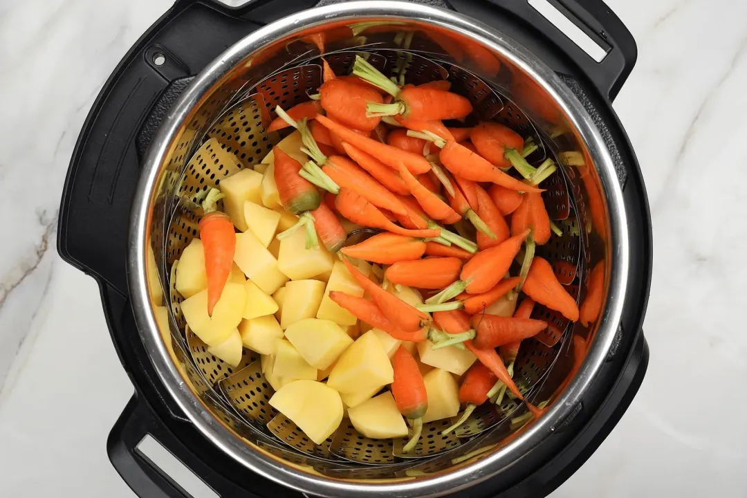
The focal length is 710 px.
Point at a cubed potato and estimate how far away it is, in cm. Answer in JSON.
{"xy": [310, 407], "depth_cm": 36.9}
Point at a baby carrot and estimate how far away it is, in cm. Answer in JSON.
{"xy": [216, 247], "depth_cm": 35.9}
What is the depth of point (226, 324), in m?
0.363
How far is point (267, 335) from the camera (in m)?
0.378
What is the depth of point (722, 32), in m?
0.457
